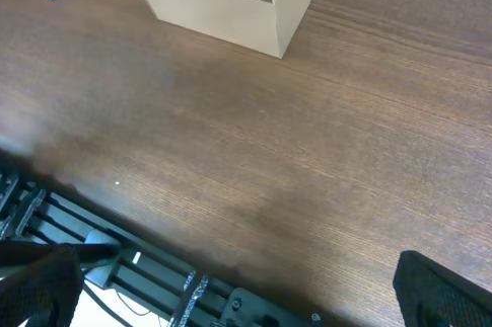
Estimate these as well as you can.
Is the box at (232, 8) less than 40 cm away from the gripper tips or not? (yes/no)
Yes.

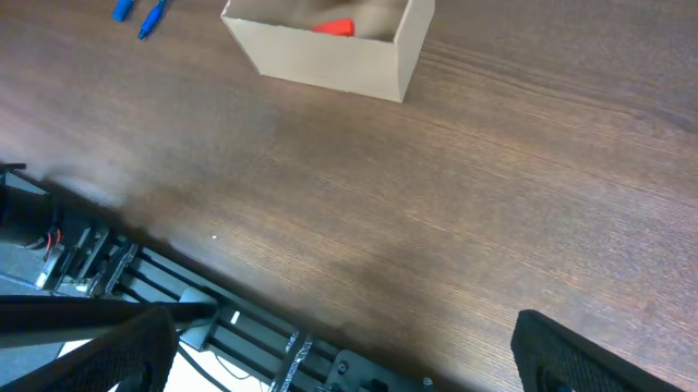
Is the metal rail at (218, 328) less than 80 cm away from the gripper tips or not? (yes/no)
Yes.

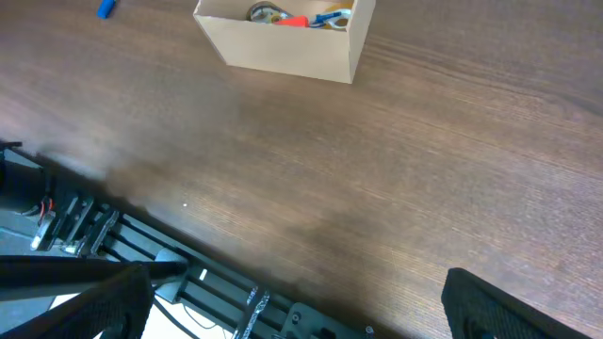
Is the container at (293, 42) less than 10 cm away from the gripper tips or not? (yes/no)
No.

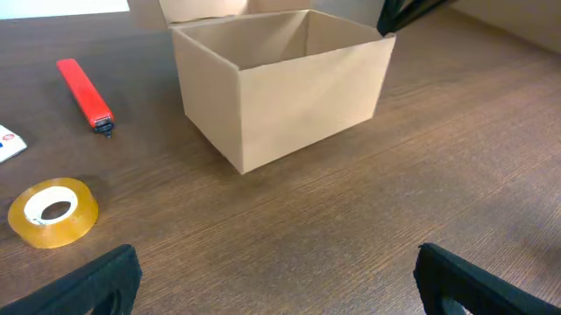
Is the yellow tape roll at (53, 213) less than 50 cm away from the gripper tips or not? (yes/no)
Yes.

